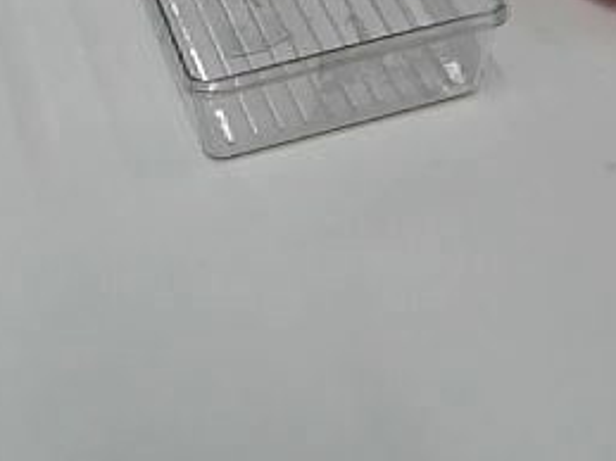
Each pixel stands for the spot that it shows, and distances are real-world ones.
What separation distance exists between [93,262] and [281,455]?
0.351 feet

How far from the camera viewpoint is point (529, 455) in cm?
39.6

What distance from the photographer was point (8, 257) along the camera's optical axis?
445 millimetres

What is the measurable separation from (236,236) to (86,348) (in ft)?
0.24

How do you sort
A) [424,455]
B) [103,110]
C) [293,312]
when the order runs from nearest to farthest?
[424,455], [293,312], [103,110]

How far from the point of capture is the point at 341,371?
16.35 inches

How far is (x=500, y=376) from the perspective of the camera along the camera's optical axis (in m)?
0.41

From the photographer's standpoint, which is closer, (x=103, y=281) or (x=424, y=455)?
(x=424, y=455)

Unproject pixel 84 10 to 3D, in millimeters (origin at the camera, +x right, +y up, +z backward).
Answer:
(-102, 101, -531)

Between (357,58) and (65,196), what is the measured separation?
0.419ft

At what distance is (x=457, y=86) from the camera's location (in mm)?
495

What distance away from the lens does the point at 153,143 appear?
0.48 meters

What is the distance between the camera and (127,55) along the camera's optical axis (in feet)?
1.68

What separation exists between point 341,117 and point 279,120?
0.03 meters

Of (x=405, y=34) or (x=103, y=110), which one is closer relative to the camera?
(x=405, y=34)

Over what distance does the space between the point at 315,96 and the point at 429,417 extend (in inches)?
5.47

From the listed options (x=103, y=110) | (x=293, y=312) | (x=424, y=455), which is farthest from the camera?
(x=103, y=110)

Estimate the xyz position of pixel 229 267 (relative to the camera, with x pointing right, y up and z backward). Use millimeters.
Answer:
(-30, -14, -442)

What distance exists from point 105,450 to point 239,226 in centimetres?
10.3

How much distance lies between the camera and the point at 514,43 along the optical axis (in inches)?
20.38

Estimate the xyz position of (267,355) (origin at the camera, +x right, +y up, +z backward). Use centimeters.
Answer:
(-1.4, -4.4, -41.9)

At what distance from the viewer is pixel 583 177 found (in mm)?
471
